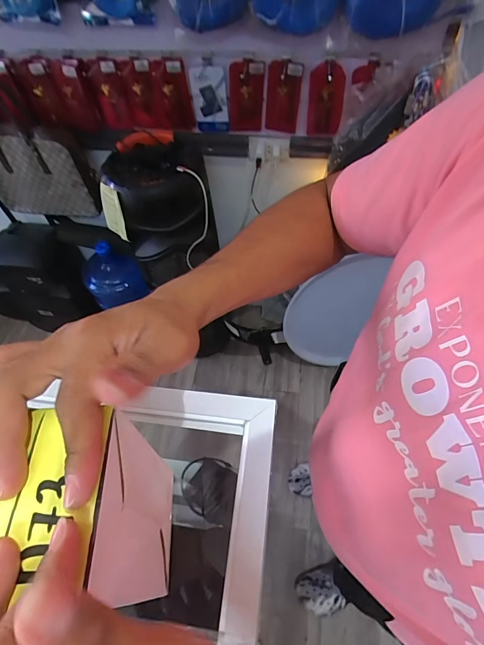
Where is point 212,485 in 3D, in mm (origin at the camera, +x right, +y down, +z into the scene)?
(-43, 238, 522)

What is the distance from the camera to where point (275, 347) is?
5.058ft

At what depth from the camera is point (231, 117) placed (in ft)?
3.28

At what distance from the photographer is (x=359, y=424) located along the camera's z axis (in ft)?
1.00

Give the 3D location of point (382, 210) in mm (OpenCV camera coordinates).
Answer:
(123, -99, 314)

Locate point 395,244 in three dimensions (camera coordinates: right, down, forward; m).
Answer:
(0.140, -0.071, 0.325)

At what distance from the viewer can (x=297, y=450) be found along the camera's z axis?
1.39m

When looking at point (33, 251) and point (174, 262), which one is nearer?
point (174, 262)

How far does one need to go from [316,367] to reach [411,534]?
1334mm

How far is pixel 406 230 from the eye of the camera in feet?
1.00

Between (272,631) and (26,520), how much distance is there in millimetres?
1258

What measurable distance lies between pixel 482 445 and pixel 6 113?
3.637ft

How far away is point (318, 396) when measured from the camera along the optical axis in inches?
58.52

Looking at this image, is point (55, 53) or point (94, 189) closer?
point (55, 53)

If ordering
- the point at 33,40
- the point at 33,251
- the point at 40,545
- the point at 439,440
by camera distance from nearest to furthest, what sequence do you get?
the point at 40,545
the point at 439,440
the point at 33,40
the point at 33,251

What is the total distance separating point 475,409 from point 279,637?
4.149ft

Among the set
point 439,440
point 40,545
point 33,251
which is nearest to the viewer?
point 40,545

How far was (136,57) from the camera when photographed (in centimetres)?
79.7

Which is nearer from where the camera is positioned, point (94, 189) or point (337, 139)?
point (337, 139)

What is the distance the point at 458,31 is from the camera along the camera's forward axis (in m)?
0.71

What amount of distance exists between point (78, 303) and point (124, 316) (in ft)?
4.50

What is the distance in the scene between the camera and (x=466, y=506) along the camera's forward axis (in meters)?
0.20

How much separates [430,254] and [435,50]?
2.642 feet
